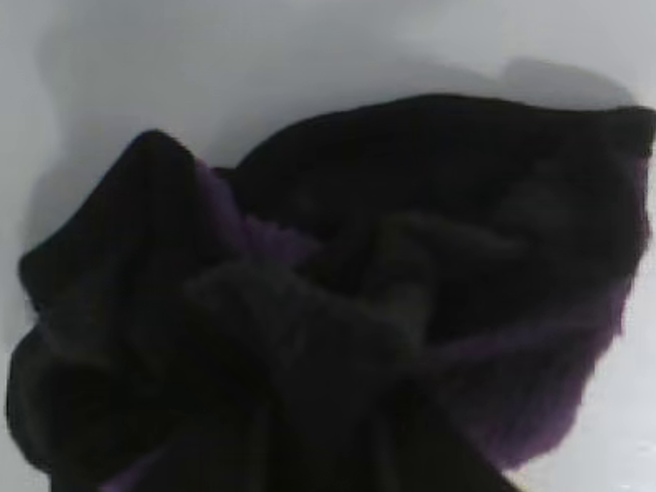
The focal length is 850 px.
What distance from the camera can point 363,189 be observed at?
0.150m

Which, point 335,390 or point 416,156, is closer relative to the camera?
point 335,390

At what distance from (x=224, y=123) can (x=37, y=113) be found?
0.034 metres

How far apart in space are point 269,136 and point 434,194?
31 mm

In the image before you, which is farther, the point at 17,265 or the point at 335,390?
the point at 17,265

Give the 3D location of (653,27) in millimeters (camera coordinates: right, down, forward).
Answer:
(56, -38, 147)

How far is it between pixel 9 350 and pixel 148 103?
0.187 ft

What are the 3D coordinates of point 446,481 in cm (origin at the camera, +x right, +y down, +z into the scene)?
(1.1, 2.2, 8.2)

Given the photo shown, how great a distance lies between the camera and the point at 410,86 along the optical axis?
0.479 feet

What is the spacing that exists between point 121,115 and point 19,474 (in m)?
0.077

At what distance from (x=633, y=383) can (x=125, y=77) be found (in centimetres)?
10.9

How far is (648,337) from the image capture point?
0.528ft

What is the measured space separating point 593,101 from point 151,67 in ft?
0.254

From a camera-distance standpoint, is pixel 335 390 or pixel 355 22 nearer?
pixel 335 390

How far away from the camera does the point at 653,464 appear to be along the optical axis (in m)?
0.167

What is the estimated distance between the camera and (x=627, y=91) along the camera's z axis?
14.8 cm

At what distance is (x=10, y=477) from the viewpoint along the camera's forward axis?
0.173m

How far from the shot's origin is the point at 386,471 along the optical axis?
8.3 cm

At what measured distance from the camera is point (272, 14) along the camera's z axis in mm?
143

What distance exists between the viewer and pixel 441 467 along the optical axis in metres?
0.084

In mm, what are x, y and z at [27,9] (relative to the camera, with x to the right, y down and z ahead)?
(-53, -42, 146)
